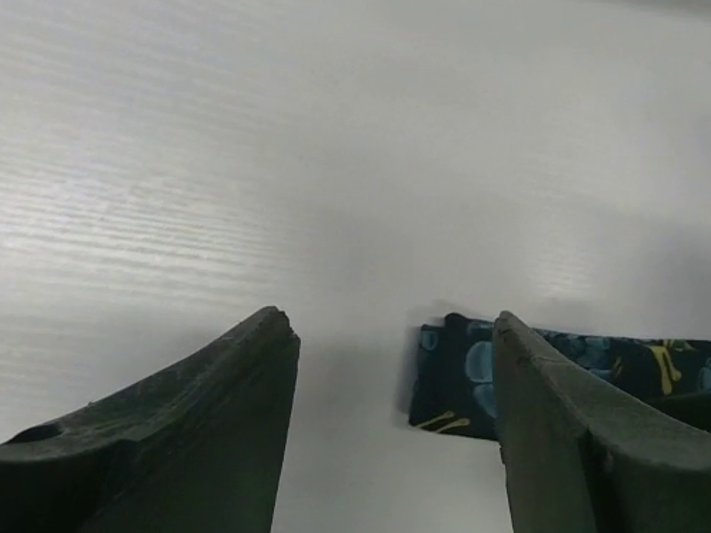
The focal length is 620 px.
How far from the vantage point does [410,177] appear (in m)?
0.238

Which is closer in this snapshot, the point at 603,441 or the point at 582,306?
the point at 603,441

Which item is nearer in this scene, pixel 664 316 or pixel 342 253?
pixel 342 253

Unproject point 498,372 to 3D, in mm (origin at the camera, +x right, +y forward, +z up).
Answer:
(31, 130, -23)

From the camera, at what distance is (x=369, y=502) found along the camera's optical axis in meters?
0.225

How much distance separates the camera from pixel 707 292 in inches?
11.35

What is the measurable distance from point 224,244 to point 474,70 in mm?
125

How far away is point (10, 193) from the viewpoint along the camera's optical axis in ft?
0.633

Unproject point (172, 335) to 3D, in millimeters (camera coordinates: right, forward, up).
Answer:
(-59, 206, -22)

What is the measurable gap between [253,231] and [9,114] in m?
0.081

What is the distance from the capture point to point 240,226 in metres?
0.215

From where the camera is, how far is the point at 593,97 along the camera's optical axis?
0.272 meters

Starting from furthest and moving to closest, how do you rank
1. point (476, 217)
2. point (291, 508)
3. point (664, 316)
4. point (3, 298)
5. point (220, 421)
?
1. point (664, 316)
2. point (476, 217)
3. point (291, 508)
4. point (3, 298)
5. point (220, 421)

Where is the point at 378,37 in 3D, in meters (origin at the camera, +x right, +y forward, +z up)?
(0.009, 0.237, 0.089)

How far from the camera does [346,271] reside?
227mm

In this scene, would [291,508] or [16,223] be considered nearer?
[16,223]

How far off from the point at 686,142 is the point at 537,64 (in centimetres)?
9.3

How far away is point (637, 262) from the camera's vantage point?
27.4 centimetres

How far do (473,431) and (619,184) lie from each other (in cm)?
13.4

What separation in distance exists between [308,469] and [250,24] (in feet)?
0.520

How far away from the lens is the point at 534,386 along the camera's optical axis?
0.094 metres

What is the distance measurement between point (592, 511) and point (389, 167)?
0.186 m

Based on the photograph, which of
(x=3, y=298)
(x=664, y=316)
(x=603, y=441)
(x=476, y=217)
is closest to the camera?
(x=603, y=441)
